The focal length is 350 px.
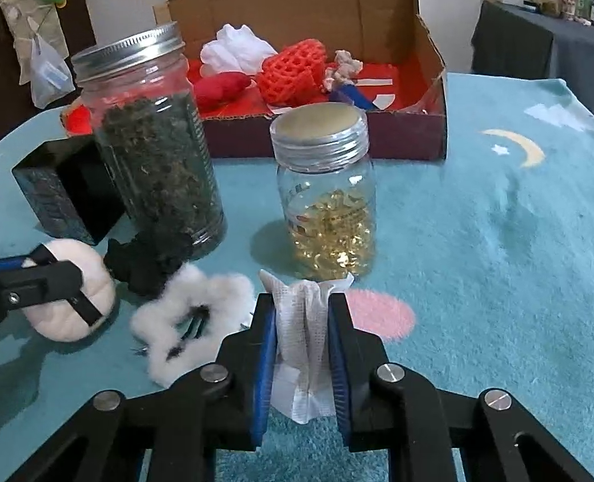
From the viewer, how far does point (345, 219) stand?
15.1cm

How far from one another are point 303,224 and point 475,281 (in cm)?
9.1

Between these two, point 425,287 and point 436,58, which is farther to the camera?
point 436,58

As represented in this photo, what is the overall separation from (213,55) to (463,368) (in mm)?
416

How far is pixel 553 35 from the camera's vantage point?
19.95 inches

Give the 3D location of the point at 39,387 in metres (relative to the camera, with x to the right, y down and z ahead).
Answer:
(-0.137, 0.081, 0.139)

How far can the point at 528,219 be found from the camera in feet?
0.606

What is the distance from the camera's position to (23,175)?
195 mm

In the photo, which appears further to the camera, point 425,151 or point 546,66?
point 546,66

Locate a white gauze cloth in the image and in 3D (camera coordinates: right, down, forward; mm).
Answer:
(304, 347), at (3, 37, 120)

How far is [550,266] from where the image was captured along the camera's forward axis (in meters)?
0.156

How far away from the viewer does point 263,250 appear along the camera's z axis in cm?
19.9

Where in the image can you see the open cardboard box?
[433,79]

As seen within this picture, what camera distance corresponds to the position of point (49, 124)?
0.498 metres

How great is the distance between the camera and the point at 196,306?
0.528ft

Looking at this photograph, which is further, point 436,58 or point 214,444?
point 436,58

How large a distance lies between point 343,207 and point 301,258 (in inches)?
1.56

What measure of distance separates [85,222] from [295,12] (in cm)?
37.5

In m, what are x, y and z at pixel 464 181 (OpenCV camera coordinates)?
(0.115, -0.040, 0.221)
